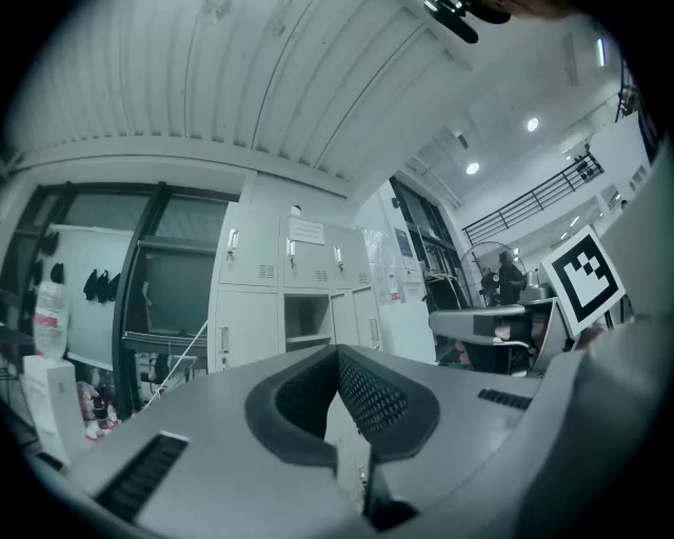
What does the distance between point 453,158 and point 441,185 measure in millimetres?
1144

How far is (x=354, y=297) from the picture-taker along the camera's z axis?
2.591ft

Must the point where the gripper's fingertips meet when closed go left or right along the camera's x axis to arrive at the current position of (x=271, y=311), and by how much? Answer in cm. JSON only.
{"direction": "left", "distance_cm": 31.4}

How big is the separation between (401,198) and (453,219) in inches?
133.75

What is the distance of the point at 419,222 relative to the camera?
4.07 meters

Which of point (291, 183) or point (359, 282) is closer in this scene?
point (359, 282)

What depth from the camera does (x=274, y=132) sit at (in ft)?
4.23

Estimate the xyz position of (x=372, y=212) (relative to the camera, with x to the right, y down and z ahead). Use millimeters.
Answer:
(544, -874, 2358)

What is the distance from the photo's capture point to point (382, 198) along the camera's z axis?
2.67 m

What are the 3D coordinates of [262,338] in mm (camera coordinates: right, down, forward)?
(-329, 311, 633)

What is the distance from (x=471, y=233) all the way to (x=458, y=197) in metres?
1.59

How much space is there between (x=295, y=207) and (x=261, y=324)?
757 millimetres

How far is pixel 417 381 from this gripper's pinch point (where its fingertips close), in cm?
5.9

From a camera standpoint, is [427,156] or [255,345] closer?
[255,345]

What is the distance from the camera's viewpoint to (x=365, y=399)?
0.07 m

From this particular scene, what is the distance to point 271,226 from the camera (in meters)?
0.84

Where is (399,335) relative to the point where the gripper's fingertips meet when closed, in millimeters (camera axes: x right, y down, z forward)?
(405, 391, 858)

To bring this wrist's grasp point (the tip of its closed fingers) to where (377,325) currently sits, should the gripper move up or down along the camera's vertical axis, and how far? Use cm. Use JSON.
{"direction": "down", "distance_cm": 20.9}

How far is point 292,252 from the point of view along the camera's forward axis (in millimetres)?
860

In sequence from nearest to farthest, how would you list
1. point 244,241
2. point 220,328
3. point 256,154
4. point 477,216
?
point 220,328 < point 244,241 < point 256,154 < point 477,216

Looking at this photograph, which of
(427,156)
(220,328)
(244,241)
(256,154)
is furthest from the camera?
(427,156)

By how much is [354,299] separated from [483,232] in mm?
6844

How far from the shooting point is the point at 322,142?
60.07 inches

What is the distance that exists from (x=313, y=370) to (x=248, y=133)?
6.741 feet

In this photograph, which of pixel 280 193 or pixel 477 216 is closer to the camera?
pixel 280 193

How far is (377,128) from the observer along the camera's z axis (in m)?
1.39

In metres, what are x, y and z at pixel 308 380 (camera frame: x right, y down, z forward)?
(-0.016, 0.061, 0.075)
